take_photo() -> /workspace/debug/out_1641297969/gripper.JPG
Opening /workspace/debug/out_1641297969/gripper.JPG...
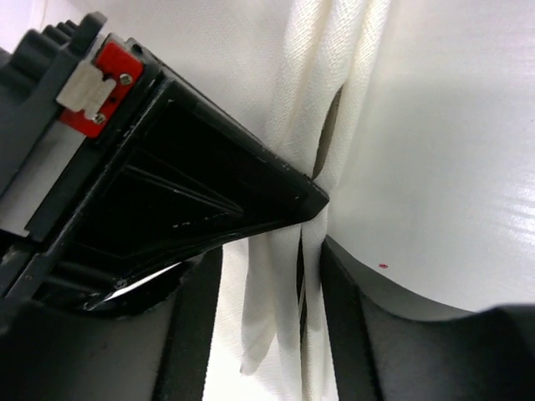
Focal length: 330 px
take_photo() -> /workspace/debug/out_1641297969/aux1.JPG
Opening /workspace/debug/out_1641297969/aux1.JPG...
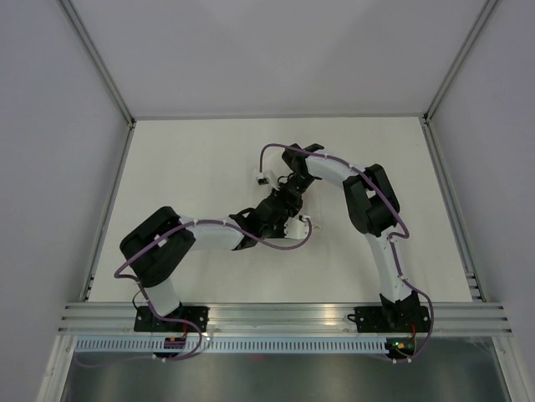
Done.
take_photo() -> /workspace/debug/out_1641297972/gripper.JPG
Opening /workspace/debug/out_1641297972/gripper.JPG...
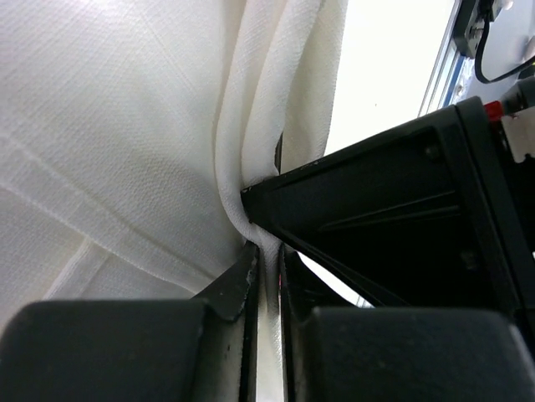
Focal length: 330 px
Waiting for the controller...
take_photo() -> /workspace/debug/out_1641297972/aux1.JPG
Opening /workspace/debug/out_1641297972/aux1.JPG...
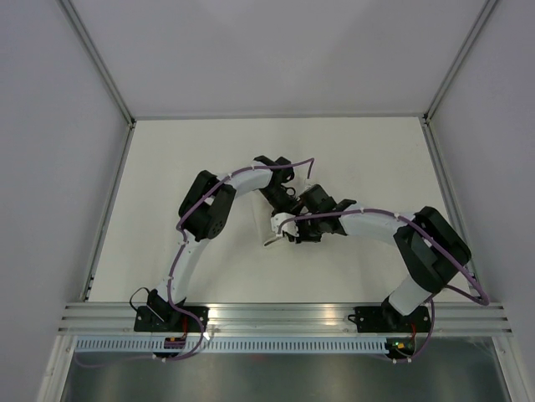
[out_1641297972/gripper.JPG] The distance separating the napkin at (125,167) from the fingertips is 0.075 metres.
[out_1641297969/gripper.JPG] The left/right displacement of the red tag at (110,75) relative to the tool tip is 0.031 metres left.
